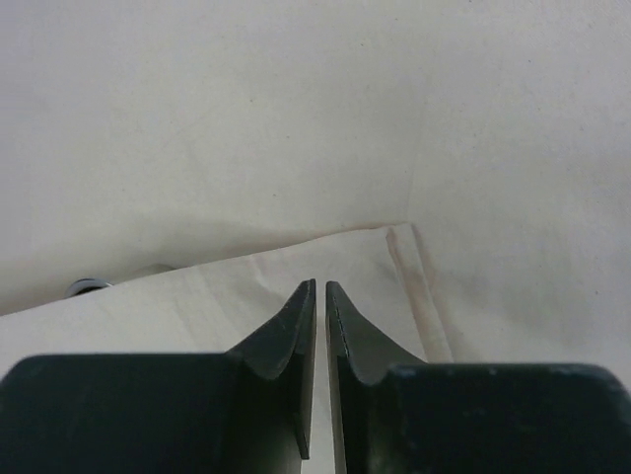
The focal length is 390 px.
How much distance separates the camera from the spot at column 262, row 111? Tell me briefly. Estimated at 18.0 centimetres.
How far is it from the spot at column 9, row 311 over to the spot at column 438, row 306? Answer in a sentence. I'd say 30.9 centimetres.
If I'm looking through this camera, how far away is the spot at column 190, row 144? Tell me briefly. Around 19.7 centimetres.
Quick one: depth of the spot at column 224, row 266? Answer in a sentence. It's roughly 19.3 centimetres from the lens.
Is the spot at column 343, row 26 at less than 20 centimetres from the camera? Yes.
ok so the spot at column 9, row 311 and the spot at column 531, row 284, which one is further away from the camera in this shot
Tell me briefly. the spot at column 9, row 311
